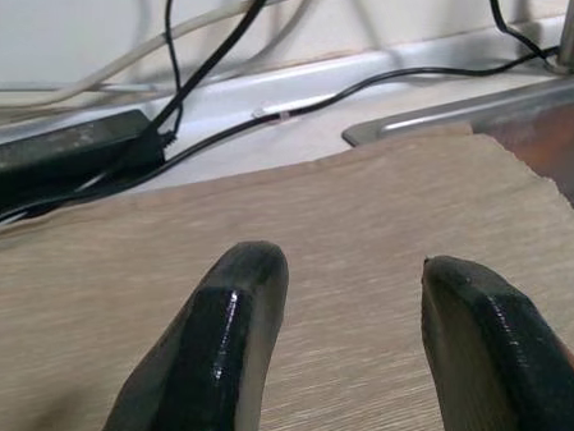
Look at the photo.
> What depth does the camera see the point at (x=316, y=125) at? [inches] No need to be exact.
17 inches
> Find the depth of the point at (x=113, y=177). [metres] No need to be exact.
0.38 metres
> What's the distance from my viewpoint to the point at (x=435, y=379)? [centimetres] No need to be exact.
10 centimetres
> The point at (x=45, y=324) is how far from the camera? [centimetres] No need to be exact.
26 centimetres
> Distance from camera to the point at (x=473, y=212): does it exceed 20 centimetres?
Yes
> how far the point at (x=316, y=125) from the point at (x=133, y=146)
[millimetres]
150 millimetres
